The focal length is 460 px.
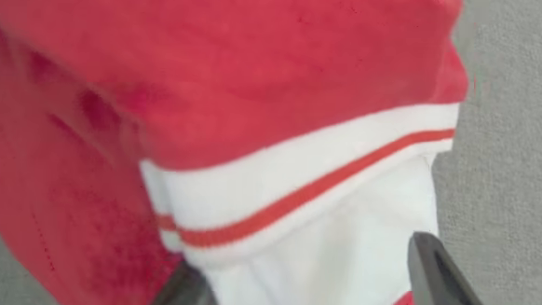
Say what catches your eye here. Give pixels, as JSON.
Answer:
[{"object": "clothing", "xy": [176, 29]}]

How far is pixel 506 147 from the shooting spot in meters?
0.215

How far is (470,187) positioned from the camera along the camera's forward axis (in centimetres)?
19.6

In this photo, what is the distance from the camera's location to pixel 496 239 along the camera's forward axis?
7.37 inches

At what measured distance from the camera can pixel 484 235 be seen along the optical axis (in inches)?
7.35
